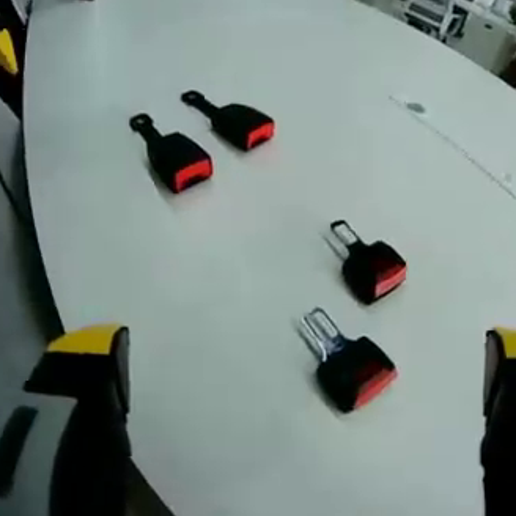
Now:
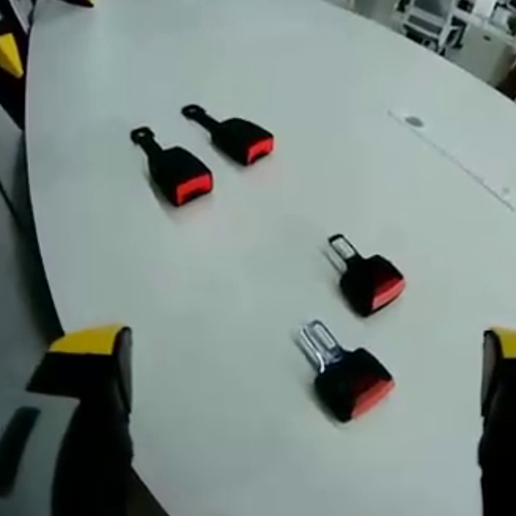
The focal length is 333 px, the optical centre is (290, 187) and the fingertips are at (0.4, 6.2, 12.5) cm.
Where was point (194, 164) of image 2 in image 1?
[193, 150]
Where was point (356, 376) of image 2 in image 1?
[358, 365]
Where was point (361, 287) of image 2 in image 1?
[363, 274]
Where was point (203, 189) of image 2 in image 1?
[202, 175]
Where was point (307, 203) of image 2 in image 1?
[308, 189]
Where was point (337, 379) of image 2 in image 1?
[340, 369]
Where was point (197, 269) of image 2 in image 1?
[197, 257]
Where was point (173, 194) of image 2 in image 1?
[172, 181]
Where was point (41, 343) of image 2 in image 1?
[40, 339]
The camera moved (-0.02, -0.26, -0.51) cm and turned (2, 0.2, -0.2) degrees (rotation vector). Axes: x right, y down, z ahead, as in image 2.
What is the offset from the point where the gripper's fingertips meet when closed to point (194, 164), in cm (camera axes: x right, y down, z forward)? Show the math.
Same point in image 1: (193, 150)
Lens distortion: small
Corrected for the turn = (193, 150) rotated by (-2, -0.2, 0.2) degrees = (192, 161)
Disparity in y = 161 - 164 = -3 px, too small to triangulate
Depth by eye: about 34.5 cm
Right of the camera: about -10.3 cm
Down from the camera: about -2.4 cm
Offset = (right, down, depth) - fingertips = (-10.3, -2.4, 34.5) - (0.4, 6.2, 12.5) = (-10.7, -8.6, 22.0) cm
Would closing now pinch that exact spot? no
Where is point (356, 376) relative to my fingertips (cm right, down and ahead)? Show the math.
Same point in image 1: (358, 365)
Lens distortion: too large to triangulate
Depth by eye: about 21.6 cm
Right of the camera: about 4.9 cm
Down from the camera: about 14.1 cm
Offset = (right, down, depth) - fingertips = (4.9, 14.1, 21.6) - (0.4, 6.2, 12.5) = (4.5, 7.9, 9.1) cm
Would closing now pinch that exact spot? no
